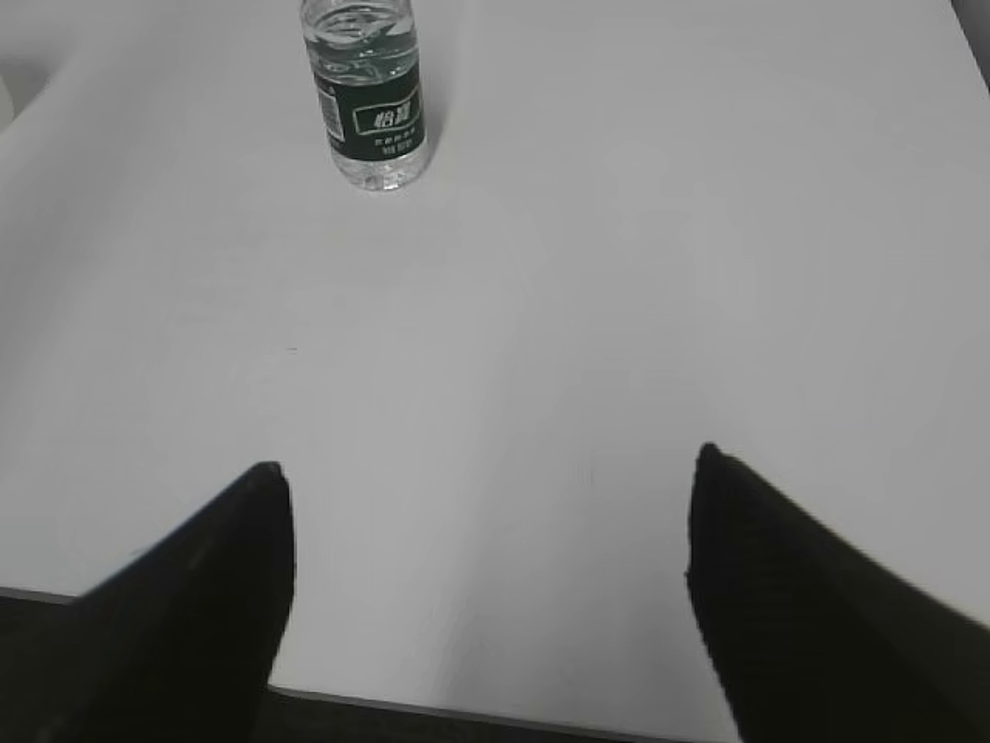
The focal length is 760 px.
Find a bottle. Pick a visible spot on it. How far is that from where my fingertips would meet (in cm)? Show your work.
Where the fingertips would meet: pixel (491, 502), depth ~ 12.1 cm
Bottle: pixel (367, 92), depth ~ 41.7 cm
Ahead = object depth - fingertip depth = 41.7 - 12.1 = 29.6 cm
Right of the fingertips ~ -7.1 cm
Down from the fingertips ~ -16.3 cm
Total distance = sqrt(ahead**2 + right**2 + down**2) = sqrt(29.6**2 + (-7.1)**2 + (-16.3)**2) = 34.5 cm
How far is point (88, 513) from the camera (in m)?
0.353
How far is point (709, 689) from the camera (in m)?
0.313
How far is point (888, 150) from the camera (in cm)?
50.5
